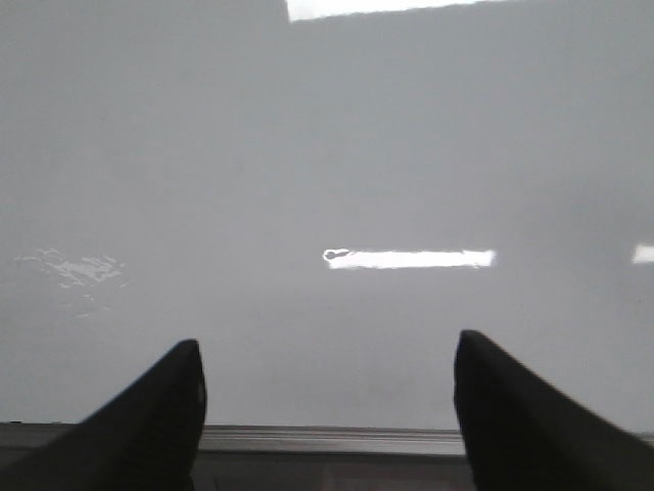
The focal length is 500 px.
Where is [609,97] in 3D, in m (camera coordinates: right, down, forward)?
(0.202, -0.099, 0.366)

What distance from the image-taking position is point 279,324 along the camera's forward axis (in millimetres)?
384

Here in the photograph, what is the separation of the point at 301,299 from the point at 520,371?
296 mm

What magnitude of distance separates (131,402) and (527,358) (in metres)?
0.337

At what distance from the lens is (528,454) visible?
80 millimetres

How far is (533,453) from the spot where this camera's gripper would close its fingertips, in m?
0.050

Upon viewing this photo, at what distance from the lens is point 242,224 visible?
39.2cm

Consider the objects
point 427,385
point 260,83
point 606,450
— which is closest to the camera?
point 606,450

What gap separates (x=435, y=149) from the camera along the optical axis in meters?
0.378

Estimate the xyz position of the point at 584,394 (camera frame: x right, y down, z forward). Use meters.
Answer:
(0.181, 0.114, 0.361)

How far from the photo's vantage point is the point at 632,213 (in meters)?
0.362

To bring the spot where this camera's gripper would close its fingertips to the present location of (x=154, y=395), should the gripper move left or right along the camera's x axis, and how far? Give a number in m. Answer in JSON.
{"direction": "left", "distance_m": 0.031}

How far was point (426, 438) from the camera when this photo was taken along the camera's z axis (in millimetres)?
367

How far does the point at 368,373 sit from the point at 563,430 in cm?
31.0

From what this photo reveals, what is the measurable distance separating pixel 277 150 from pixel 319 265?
96 millimetres

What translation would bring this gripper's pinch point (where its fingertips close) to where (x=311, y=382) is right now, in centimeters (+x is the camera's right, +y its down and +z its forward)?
(-1.6, 8.0, 26.2)

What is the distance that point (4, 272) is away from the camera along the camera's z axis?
0.411 m

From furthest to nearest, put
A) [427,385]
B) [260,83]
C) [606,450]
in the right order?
1. [260,83]
2. [427,385]
3. [606,450]

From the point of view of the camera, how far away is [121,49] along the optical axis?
41.1 centimetres

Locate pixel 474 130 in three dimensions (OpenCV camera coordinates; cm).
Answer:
(10.7, -7.8, 37.6)

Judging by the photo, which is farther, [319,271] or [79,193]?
[79,193]

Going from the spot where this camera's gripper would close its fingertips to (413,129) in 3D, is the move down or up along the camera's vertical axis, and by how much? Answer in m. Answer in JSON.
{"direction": "up", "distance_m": 0.112}

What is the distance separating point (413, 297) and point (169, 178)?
0.213 meters

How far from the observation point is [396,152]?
0.382 metres

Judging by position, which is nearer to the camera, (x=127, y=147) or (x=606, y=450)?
(x=606, y=450)

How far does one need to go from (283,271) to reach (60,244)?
0.184 m

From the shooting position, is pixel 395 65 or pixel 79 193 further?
pixel 79 193
